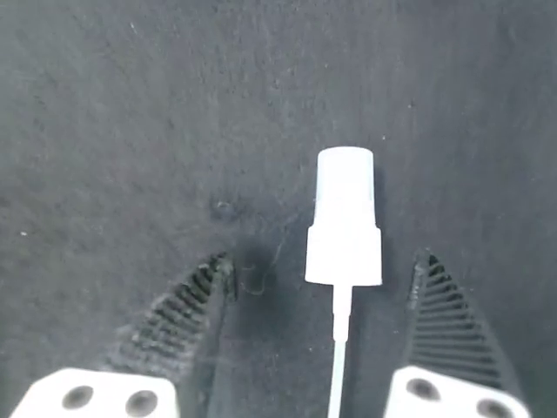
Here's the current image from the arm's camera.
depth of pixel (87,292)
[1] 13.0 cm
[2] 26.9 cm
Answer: 1
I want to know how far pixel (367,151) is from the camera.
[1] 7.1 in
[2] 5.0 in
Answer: 2
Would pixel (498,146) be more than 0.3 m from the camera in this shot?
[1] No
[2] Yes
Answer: 1
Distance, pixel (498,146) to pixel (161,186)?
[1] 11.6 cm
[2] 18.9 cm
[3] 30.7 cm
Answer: 1
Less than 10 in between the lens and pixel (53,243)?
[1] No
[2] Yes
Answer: 2
